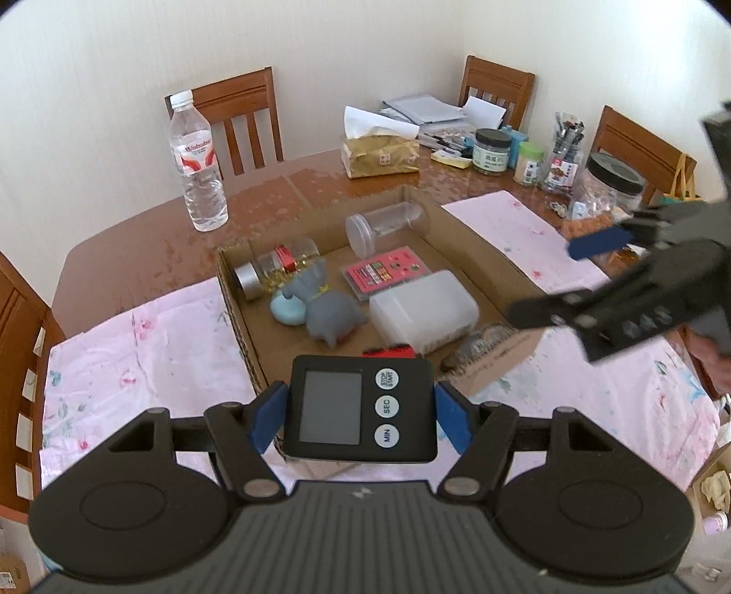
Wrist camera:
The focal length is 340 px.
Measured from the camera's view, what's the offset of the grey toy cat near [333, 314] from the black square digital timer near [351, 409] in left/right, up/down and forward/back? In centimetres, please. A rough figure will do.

2 cm left, 4 cm up and 15 cm forward

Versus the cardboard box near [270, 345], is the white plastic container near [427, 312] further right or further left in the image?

right

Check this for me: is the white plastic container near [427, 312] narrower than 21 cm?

yes

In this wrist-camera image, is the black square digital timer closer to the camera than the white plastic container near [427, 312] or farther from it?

closer

